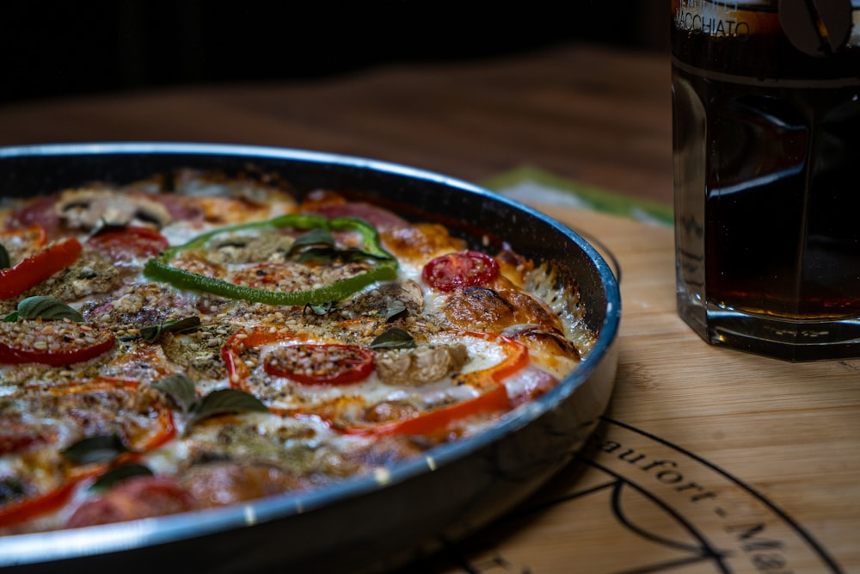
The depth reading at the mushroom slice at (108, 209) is 56.4 cm.
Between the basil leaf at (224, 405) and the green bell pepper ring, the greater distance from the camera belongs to the green bell pepper ring.
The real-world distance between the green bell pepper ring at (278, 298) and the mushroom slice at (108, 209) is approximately 11.9 cm.
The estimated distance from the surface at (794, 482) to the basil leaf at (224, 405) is 14.5 cm.
